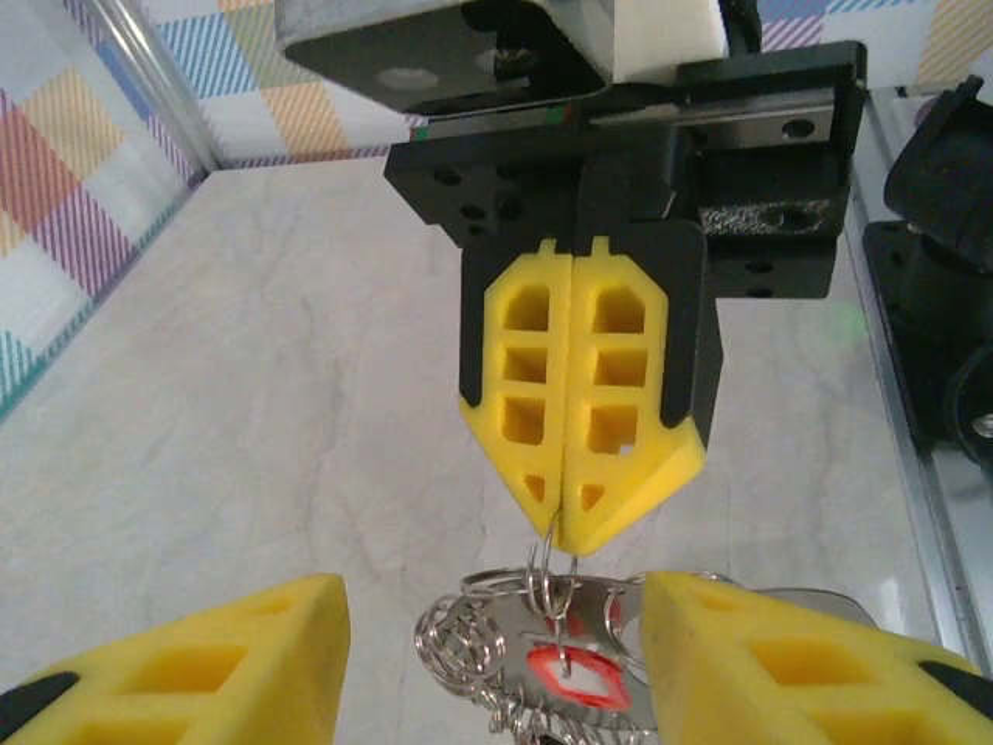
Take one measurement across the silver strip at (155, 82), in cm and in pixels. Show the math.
Actual size ≈ 4.6 cm
Opposite edges: (143, 91), (175, 69)
Apparent size = √((175 − 143)² + (91 − 69)²) = 39 px
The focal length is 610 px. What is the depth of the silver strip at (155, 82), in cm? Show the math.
Distance from the camera = focal length × actual size ÷ apparent size = 610 × 4.6 ÷ 39 = 71.9 cm
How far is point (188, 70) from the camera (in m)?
0.734
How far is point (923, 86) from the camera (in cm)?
57.1
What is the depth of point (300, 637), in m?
0.073
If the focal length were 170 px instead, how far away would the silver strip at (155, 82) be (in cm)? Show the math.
Distance from the camera = focal length × actual size ÷ apparent size = 170 × 4.6 ÷ 39 = 20.1 cm
